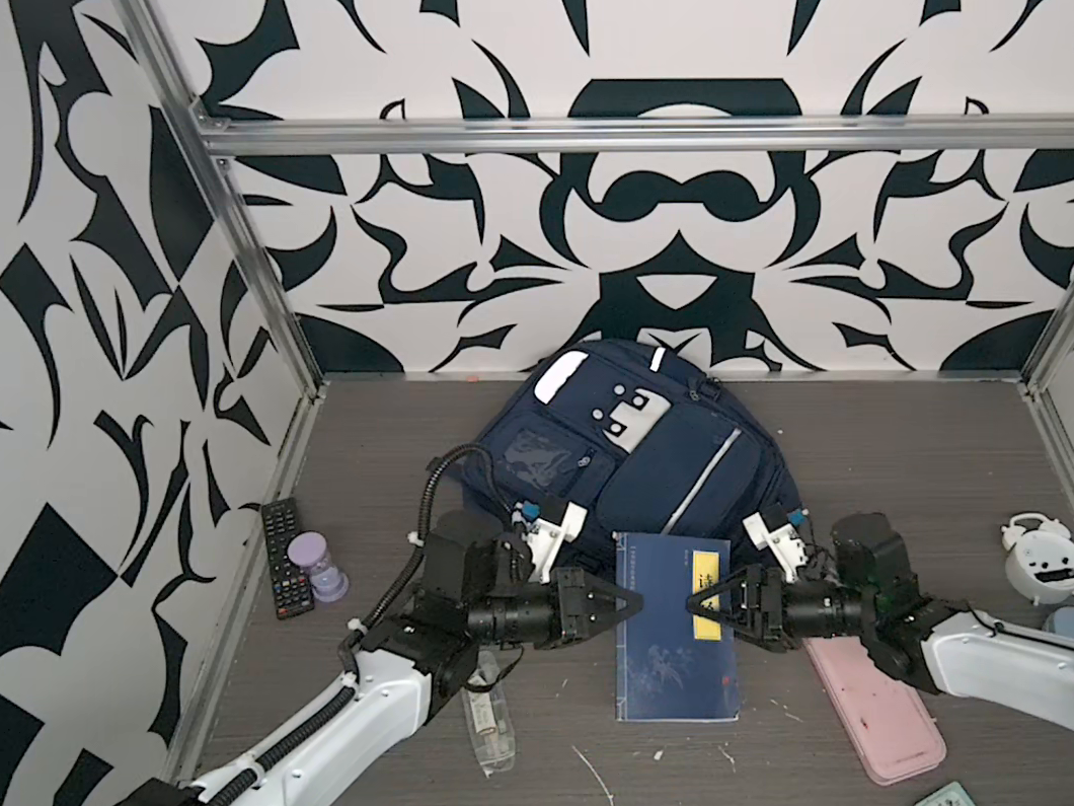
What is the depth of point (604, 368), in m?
1.159
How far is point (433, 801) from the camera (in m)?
0.836
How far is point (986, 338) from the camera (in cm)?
123.3
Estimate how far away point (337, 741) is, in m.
0.508
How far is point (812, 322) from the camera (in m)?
1.222
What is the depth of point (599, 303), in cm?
118.5
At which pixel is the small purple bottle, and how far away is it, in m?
(308, 550), 0.923 m
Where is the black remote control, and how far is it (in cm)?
(291, 584), 98.4 cm
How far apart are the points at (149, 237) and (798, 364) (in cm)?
92.6
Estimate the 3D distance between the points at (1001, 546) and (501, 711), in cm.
67.7
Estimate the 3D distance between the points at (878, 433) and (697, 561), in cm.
50.3
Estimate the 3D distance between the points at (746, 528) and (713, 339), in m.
0.484
